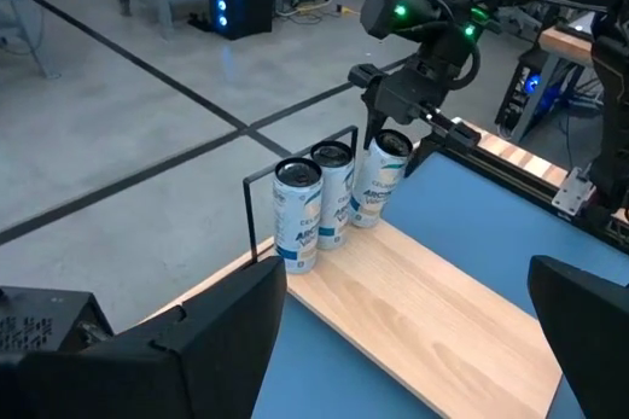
For the fingers to line up with the can located at (332, 152), the hand should shift 6 cm to the left.
Right now, the white canned beverage located at (297, 185) is 35 cm from the gripper tips.
Along the gripper's pointing direction, the can located at (332, 152) lies ahead of the fingertips by 39 cm.
